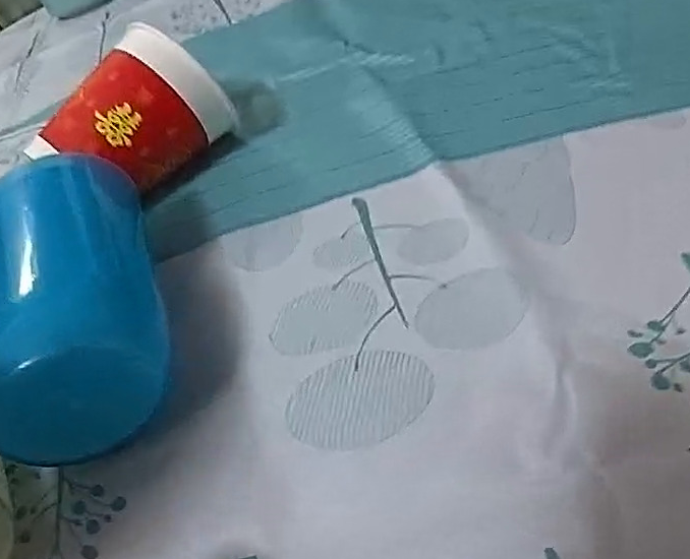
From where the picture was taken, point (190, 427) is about 0.193 metres away.
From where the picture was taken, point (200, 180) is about 0.287 metres away.
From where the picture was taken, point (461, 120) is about 0.270 metres away.
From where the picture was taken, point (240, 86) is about 0.343 metres away.
